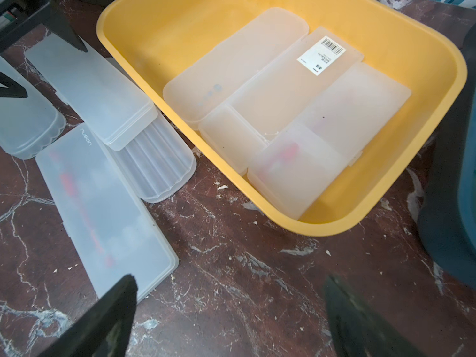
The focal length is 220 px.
Query: Identify whether the end effector should move up or down in the wrist image to point at the yellow bin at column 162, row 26. Reply in plain English.
Result: To point straight at the yellow bin, the robot's hand shifts in its camera picture up.
Query: I need the approach-axis distance from the fingertips to the yellow bin. Reply in plain English.
Result: In the gripper's forward direction, the gap from the tips to the yellow bin measures 312 millimeters.
Query: hmm, the yellow bin... left of my hand or right? Reply in plain English.
Result: Horizontally, the yellow bin is offset from the gripper to the left.
